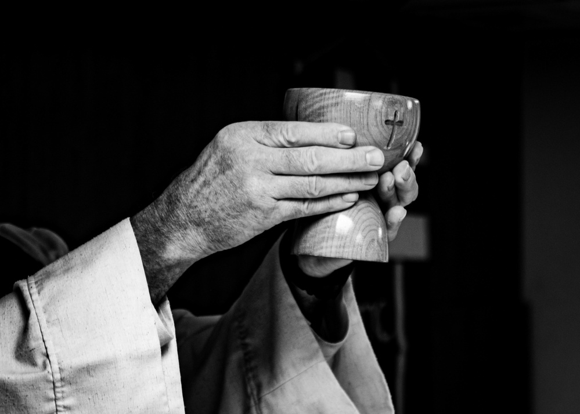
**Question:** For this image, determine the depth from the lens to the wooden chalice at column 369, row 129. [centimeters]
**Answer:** 78 cm.

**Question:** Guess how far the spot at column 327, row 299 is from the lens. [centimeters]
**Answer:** 94 cm.

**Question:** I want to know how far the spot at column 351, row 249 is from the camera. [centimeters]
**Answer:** 79 cm.

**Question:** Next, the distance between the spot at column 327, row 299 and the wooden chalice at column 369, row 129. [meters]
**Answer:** 0.22 m.

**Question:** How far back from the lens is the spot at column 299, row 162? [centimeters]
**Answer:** 74 cm.

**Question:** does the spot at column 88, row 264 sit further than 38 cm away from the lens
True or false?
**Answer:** True.

